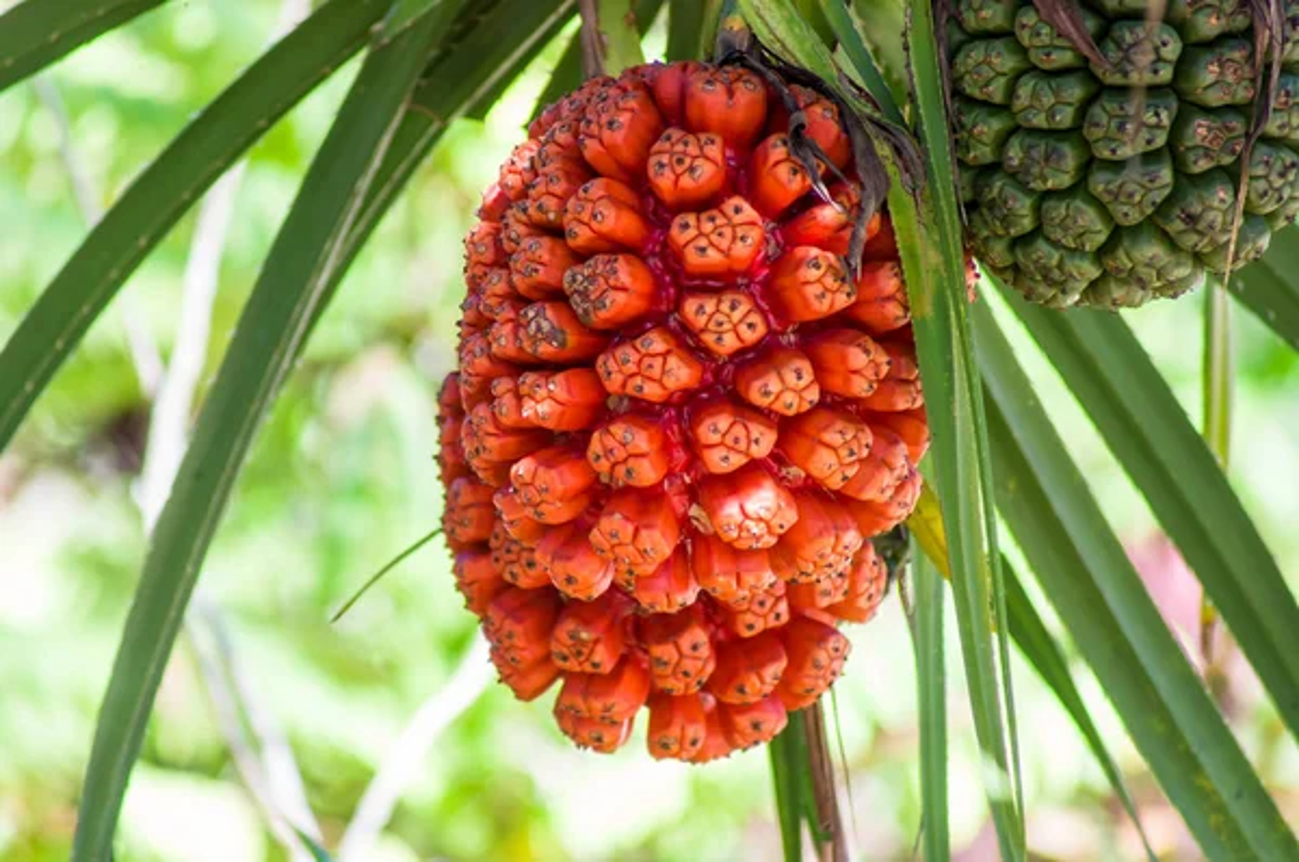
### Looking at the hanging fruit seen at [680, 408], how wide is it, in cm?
13

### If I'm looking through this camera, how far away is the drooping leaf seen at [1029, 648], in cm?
75

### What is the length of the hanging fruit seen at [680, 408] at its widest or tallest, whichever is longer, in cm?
20

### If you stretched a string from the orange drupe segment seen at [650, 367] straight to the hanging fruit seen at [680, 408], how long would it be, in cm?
2

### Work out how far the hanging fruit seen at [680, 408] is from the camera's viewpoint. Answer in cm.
62

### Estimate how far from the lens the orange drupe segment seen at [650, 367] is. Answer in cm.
61

